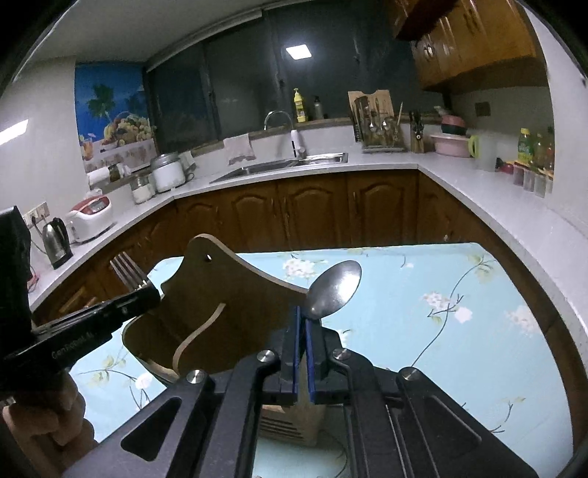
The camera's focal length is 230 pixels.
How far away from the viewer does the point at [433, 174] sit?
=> About 72.0 centimetres.
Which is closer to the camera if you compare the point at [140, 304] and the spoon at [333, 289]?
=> The spoon at [333, 289].
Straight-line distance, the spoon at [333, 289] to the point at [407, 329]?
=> About 20.3 centimetres.
